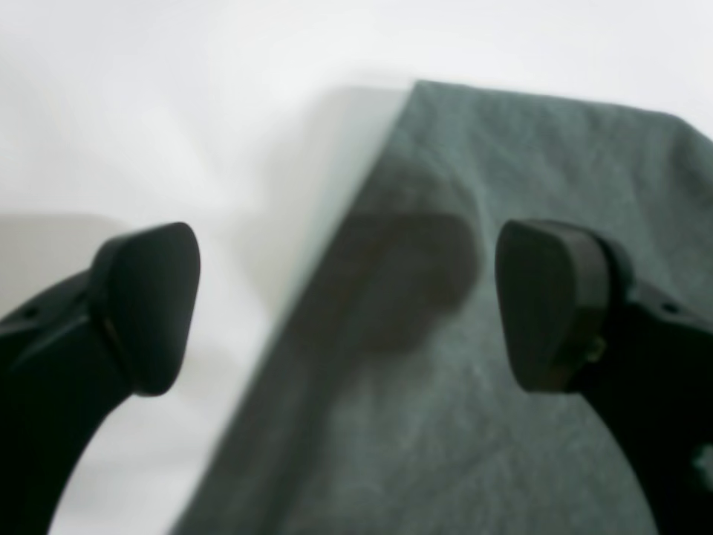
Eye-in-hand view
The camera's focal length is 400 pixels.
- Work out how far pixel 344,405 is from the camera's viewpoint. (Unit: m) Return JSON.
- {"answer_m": 0.152}
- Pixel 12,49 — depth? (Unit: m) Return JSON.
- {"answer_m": 0.136}
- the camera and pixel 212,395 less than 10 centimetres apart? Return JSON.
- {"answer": false}
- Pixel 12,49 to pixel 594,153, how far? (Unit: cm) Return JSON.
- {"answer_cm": 22.0}
